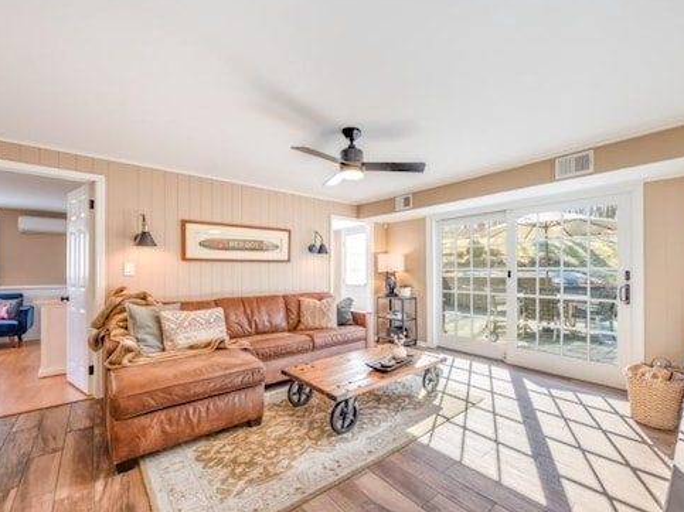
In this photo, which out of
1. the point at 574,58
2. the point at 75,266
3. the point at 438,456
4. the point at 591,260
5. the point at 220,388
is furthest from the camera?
the point at 75,266

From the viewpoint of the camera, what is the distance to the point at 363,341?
4.24 m

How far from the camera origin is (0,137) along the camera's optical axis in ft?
10.3

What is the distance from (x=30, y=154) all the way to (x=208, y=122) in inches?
70.3

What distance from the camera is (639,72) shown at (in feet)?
5.74

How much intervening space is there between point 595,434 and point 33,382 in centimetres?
537

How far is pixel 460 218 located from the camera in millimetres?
4562

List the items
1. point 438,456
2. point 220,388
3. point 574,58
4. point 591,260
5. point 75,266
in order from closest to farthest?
point 574,58, point 438,456, point 220,388, point 591,260, point 75,266

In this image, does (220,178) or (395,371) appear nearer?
(395,371)

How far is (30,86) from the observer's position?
7.59 feet

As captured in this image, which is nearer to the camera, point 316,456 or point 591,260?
point 316,456

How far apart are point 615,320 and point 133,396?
13.3 feet

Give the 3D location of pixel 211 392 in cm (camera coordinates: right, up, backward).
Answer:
(-88, -95, -242)

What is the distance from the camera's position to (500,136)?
8.75 feet

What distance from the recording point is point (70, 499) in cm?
189

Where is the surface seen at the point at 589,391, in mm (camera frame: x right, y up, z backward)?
(2384, -1298, -2921)

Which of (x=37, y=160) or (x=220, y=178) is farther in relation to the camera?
(x=220, y=178)

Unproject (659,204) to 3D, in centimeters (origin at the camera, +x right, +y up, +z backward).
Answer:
(288, 47, -276)

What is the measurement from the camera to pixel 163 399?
7.34 ft

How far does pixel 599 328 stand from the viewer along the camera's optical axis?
3.15m

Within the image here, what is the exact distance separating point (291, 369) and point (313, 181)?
7.50ft

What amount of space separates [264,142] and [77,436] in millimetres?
2629

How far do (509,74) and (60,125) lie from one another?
10.5 ft
